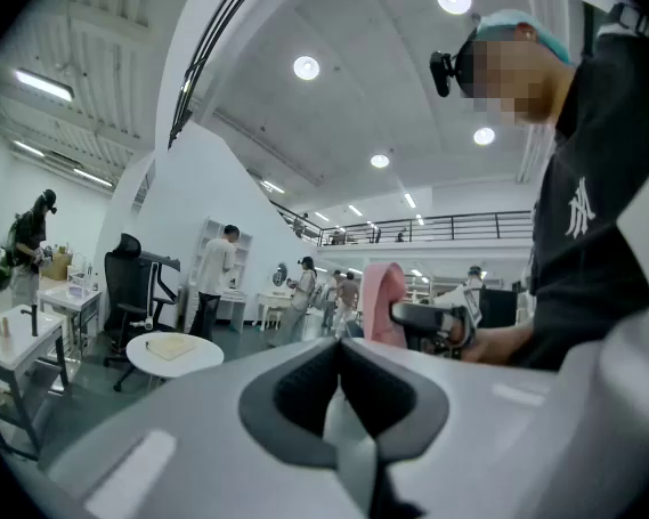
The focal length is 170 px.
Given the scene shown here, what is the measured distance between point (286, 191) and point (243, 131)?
3.355 meters

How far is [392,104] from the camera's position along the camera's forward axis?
3.486 meters

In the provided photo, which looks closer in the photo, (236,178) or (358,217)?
(236,178)

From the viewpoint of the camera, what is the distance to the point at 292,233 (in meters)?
4.526

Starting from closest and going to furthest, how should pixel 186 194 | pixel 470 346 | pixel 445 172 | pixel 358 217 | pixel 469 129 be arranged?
1. pixel 470 346
2. pixel 186 194
3. pixel 469 129
4. pixel 445 172
5. pixel 358 217

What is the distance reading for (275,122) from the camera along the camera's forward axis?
188.33 inches

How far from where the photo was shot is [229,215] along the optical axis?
126.64 inches

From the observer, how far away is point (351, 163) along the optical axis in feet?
19.450

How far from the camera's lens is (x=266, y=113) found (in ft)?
14.601

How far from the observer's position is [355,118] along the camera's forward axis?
4.190m

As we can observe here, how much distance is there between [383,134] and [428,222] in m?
3.201

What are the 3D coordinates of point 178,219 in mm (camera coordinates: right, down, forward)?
(-2586, -672, 2499)

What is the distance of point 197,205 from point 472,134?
7.263m

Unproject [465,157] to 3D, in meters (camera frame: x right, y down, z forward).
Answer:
(4.478, -3.221, 3.929)

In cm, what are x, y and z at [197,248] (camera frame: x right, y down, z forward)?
(-227.8, -18.4, 272.3)

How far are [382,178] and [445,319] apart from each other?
6.652 meters

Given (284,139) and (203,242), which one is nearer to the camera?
(203,242)

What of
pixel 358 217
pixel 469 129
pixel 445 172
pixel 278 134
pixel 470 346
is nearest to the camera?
pixel 470 346

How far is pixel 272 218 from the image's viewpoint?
13.185 ft

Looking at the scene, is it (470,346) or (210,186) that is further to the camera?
(210,186)

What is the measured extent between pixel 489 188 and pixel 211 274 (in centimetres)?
702.7

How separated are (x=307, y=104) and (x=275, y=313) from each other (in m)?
5.885

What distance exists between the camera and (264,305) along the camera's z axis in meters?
3.688
